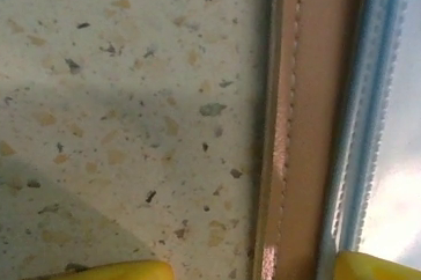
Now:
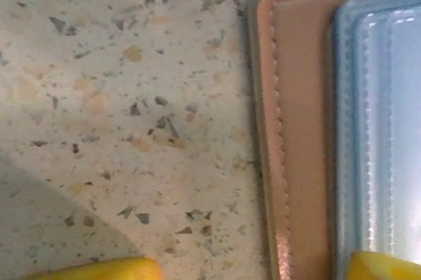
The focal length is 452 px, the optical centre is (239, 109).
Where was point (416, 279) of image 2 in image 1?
on the gripper
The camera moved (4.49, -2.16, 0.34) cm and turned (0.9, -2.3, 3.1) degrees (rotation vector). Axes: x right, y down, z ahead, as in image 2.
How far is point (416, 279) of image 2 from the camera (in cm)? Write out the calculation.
Match in image 1: it moves with the camera, so can't triangulate
Depth ~ 7.6 cm
